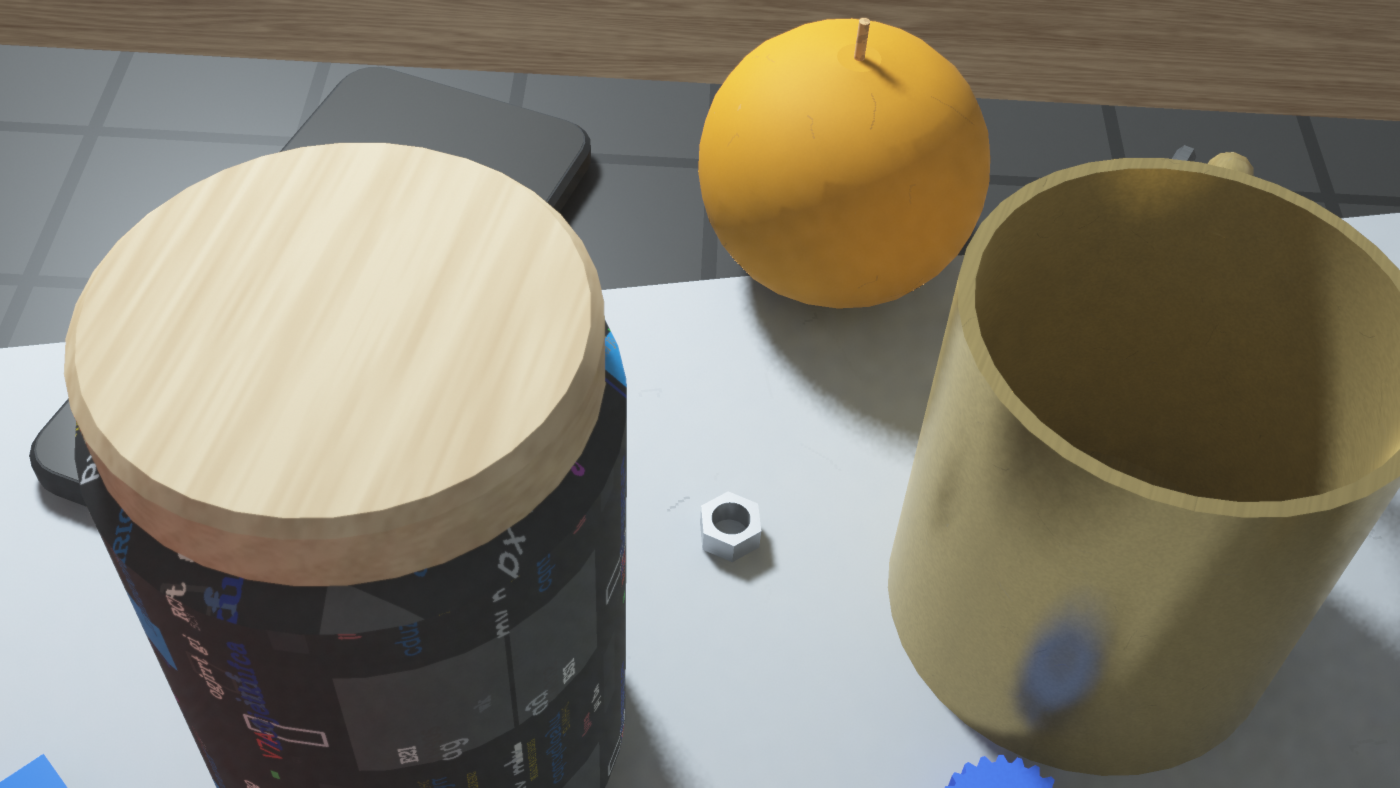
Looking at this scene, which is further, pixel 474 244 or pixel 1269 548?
pixel 1269 548

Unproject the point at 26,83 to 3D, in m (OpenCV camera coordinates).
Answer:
(-0.192, -0.088, 0.437)

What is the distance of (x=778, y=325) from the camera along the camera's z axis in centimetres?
38.9

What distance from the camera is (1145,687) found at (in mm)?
285

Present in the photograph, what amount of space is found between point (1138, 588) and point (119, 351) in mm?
167

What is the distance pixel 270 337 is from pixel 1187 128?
31.3 centimetres

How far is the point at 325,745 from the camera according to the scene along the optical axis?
0.767 ft

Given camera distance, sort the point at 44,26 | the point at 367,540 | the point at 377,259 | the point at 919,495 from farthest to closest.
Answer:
the point at 44,26, the point at 919,495, the point at 377,259, the point at 367,540

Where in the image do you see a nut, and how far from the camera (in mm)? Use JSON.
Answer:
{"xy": [735, 512], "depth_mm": 347}

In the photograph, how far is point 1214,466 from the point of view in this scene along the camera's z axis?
34.3 cm

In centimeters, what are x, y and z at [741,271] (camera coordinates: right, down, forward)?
(1.1, -3.2, 40.1)

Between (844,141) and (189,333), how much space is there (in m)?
0.172

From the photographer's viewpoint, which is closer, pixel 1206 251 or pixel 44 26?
pixel 1206 251

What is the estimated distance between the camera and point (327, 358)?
0.214 meters

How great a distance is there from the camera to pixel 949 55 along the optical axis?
1831 millimetres

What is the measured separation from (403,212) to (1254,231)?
0.547 feet

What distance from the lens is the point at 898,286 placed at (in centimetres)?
36.7

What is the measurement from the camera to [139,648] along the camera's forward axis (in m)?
0.323
